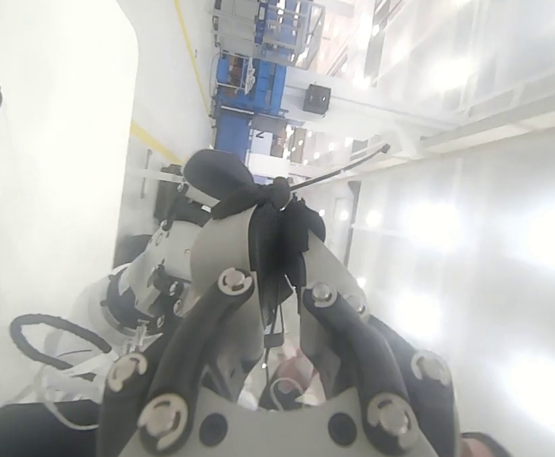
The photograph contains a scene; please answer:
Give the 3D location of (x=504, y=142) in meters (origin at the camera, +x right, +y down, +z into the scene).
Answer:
(3.069, -1.176, 3.898)

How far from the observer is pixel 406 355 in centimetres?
7.8

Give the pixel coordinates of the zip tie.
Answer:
(344, 170)

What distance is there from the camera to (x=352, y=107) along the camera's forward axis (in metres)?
4.901

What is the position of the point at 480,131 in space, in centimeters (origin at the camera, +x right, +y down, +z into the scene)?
(271.7, -130.9, 386.5)

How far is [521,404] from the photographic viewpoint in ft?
10.289

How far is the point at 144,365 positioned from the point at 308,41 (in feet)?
19.736

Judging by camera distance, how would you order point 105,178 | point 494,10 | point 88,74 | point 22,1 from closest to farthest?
1. point 22,1
2. point 88,74
3. point 105,178
4. point 494,10

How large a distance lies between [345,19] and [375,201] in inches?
141.31

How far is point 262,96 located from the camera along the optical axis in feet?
16.555

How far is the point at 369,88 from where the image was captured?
16.260 ft

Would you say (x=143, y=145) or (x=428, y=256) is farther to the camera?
(x=428, y=256)

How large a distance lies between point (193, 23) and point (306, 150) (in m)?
3.758

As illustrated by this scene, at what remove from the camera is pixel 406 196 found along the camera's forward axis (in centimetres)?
518.4

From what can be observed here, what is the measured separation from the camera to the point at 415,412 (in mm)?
67

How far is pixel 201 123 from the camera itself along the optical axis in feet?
15.717

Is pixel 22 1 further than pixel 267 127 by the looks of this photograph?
No

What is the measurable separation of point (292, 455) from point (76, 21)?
1.821 ft
